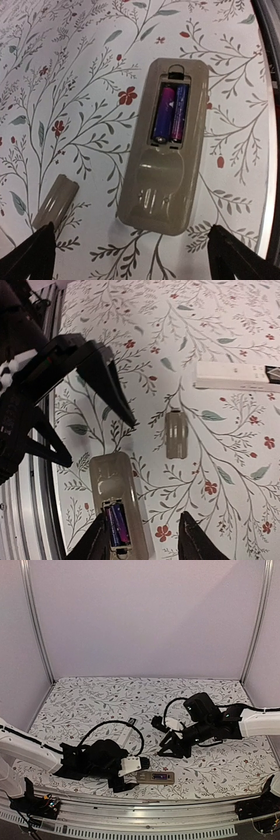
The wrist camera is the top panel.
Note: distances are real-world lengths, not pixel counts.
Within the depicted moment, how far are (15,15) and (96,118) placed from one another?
359mm

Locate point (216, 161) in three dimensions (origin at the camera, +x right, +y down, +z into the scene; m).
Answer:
(0.056, 0.015, 0.137)

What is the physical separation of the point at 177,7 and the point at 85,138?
0.177 m

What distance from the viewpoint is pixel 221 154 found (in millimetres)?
138

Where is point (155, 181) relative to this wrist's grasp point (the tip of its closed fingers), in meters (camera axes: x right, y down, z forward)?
(0.014, -0.024, 0.029)

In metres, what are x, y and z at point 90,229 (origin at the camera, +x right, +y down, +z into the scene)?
(-0.039, 0.072, 0.144)

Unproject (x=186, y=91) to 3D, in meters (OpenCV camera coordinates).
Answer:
(0.034, -0.034, 0.137)

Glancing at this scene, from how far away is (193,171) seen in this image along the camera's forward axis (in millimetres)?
120

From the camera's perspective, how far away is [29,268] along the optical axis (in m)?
0.063

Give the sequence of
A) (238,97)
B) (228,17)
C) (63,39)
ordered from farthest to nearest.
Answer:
(63,39), (228,17), (238,97)

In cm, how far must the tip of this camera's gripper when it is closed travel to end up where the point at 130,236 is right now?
4.7

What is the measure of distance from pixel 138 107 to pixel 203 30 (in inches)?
4.16

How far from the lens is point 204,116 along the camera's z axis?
134mm

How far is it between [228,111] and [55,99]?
6.51 inches

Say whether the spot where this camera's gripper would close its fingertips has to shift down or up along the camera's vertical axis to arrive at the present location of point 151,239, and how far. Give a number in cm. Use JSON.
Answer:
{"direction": "down", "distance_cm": 2.2}

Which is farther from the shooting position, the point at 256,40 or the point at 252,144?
the point at 256,40

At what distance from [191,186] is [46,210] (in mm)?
119

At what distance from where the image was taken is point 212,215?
0.416ft

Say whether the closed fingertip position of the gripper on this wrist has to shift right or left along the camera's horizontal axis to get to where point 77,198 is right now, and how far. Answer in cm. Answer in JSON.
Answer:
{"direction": "left", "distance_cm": 4.8}

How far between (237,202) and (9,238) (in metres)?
0.215

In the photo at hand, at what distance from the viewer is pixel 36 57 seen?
227mm

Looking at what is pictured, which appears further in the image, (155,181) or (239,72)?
(239,72)

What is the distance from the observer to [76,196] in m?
0.155

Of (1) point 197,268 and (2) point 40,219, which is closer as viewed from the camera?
(1) point 197,268

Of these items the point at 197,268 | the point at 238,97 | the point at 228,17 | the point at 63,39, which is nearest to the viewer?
the point at 197,268

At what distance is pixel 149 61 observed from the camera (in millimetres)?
177

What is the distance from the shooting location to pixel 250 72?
14.9cm
